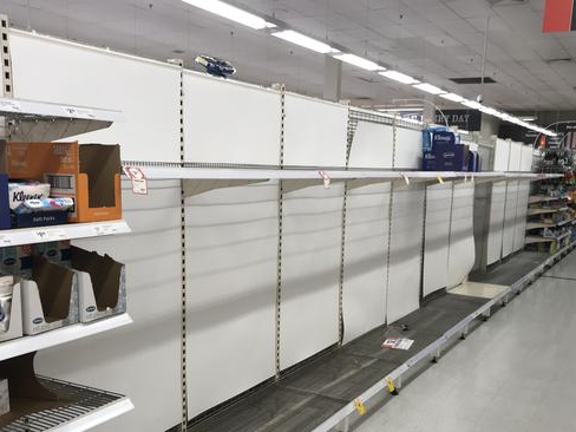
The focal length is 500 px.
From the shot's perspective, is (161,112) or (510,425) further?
(510,425)

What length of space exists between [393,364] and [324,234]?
1089mm

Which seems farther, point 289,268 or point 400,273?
point 400,273

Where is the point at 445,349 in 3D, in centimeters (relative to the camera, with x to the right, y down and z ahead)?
(154, 131, 491)

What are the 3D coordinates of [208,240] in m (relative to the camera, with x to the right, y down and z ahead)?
(-0.42, 0.13, 2.69)

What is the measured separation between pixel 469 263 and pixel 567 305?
157 centimetres

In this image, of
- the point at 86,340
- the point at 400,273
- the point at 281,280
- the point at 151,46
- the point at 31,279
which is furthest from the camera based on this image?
the point at 151,46

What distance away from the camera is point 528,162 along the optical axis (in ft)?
30.6

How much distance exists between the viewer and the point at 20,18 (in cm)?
968

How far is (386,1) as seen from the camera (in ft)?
25.6

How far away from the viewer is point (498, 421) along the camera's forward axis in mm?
3552

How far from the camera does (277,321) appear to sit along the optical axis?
328 cm

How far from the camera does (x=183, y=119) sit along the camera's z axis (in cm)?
245

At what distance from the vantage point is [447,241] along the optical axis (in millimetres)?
5986

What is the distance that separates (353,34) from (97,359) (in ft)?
29.5

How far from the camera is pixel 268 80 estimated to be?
54.1ft

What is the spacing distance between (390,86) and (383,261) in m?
12.9

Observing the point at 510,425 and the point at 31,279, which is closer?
the point at 31,279

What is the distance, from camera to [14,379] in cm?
177

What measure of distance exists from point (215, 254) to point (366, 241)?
1836mm

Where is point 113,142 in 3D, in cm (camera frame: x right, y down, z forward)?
(-72, -31, 211)

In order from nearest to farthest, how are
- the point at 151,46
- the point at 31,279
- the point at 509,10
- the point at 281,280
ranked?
the point at 31,279, the point at 281,280, the point at 509,10, the point at 151,46

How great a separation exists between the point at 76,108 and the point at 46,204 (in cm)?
29
